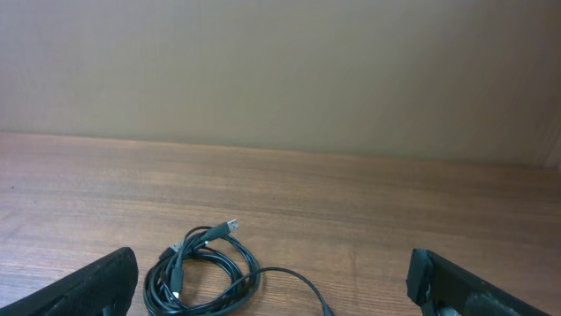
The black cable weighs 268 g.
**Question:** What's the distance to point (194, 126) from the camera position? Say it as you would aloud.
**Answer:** six hundred forty-seven millimetres

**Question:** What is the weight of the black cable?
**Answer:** 268 g

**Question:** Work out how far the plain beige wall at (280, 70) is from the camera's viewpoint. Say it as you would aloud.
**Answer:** five hundred seventy-eight millimetres

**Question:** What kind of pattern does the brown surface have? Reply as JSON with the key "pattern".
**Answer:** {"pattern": "wood grain"}

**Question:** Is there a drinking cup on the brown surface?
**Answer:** No, there is no drinking cup on it.

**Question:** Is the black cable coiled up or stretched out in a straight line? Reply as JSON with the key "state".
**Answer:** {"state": "coiled up"}

